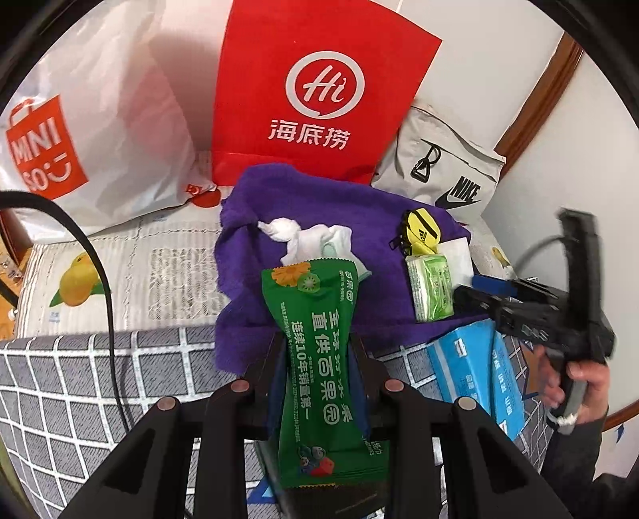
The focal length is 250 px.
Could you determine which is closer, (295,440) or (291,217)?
(295,440)

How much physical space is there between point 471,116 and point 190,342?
0.69 meters

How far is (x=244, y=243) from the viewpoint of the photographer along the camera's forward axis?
0.21 m

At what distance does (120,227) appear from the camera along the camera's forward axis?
8.28 inches

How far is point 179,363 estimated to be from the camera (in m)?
0.16

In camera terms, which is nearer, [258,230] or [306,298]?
[306,298]

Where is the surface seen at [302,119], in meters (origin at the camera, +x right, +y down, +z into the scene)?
(-0.015, -0.176, 0.233)

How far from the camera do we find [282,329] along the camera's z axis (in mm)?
120

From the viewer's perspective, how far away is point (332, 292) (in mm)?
126

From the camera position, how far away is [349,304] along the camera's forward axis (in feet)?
0.40

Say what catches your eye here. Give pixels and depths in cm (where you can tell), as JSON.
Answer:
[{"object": "purple towel", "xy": [327, 215], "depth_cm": 30.7}, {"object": "blue box", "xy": [478, 367], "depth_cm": 19.4}, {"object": "dark green snack packet", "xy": [315, 359], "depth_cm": 11.1}, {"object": "grey checked cover", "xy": [72, 382]}, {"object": "red Hi bag", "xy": [319, 92], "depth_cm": 20.5}, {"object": "white Miniso bag", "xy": [80, 132]}]

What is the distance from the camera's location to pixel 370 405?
7.2 centimetres

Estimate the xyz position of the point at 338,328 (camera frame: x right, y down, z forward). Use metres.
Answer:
(0.011, 0.025, 0.118)

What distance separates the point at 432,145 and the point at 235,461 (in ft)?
1.35

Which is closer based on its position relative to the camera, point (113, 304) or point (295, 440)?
point (295, 440)

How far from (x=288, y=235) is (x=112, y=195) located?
187mm

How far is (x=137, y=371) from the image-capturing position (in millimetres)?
142

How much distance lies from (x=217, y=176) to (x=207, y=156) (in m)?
0.06
